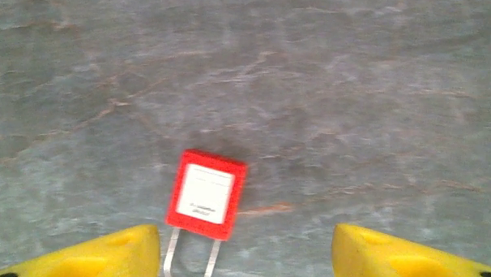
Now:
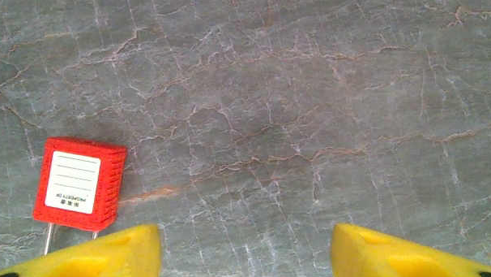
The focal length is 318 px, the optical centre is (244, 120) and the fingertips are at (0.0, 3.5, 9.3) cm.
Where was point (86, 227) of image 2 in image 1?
[213, 235]
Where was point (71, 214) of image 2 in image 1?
[201, 222]
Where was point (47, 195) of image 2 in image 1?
[180, 203]
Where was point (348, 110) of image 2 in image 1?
[465, 146]
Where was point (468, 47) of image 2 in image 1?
out of view
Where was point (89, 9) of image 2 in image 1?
[220, 31]
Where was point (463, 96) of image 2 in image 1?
out of view
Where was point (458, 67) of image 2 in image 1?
out of view
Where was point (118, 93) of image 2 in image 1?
[243, 112]
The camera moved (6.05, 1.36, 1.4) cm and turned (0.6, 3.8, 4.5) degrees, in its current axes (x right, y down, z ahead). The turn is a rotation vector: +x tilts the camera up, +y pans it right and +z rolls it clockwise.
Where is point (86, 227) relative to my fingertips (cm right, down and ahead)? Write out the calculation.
In image 1: (213, 235)
Lens distortion: small
Without the rotation = (213, 235) rotated by (-0.6, -3.8, -4.5) degrees = (201, 243)
Disparity in x = 201 - 86 = 115 px
Pixels from centre = 201 - 244 = -43 px
Depth = (focal length * move right - pixels from centre * move ahead) / disparity = (318 * 6.05 - (-43) * 1.4) / 115 = (1923.9 - (-60.2)) / 115 = 1984.1 / 115 = 17.3 cm
Right of the camera ~ -8.8 cm
Down from the camera ~ 5.8 cm
From the fingertips = (right, down, depth) - fingertips = (-8.8, 5.8, 17.3) - (0.0, 3.5, 9.3) = (-8.8, 2.3, 8.0) cm
Between the fingers? no
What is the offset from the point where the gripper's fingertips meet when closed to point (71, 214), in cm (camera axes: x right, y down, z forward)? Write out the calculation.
In image 1: (201, 222)
Lens distortion: small
Without the rotation = (201, 222) rotated by (-0.6, -3.8, -4.5) degrees = (188, 231)
Disparity in x = 188 - 71 = 117 px
Pixels from centre = 188 - 244 = -56 px
Depth = (focal length * move right - pixels from centre * move ahead) / disparity = (318 * 6.05 - (-56) * 1.4) / 117 = (1923.9 - (-78.4)) / 117 = 2002.3 / 117 = 17.1 cm
Right of the camera = (x - centre x) * depth / focal length = (71 - 244) * 17.1 / 318 = -9.3 cm
Down from the camera = (y - centre y) * depth / focal length = (214 - 120) * 17.1 / 318 = 5.1 cm
From the fingertips = (right, down, depth) - fingertips = (-9.3, 5.1, 17.1) - (0.0, 3.5, 9.3) = (-9.3, 1.6, 7.8) cm
Between the fingers? no
